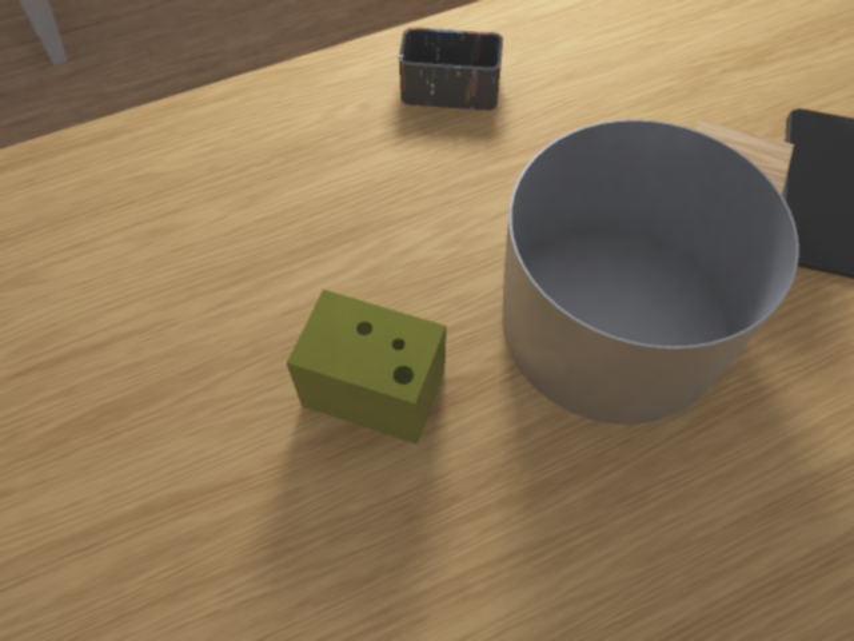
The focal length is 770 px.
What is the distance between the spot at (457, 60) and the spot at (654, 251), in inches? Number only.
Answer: 9.3
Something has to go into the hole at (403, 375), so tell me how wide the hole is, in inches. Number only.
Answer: 0.5
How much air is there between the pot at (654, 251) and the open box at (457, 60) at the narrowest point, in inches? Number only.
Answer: 5.4
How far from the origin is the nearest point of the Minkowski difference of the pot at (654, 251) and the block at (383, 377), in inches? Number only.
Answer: 1.7
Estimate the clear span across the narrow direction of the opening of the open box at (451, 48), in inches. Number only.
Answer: 1.5
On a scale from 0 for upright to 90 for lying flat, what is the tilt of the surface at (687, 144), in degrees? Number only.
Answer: 1
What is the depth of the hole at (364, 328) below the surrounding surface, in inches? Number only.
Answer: 0.2
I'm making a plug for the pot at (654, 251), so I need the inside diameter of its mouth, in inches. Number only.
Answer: 6.3
